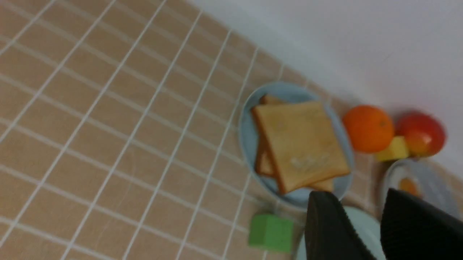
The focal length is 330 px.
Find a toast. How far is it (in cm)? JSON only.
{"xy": [306, 155], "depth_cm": 47.3}
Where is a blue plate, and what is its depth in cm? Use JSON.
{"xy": [285, 90], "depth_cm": 52.8}
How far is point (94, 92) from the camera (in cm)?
37.2
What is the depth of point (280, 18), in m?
0.486
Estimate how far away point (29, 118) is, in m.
0.326
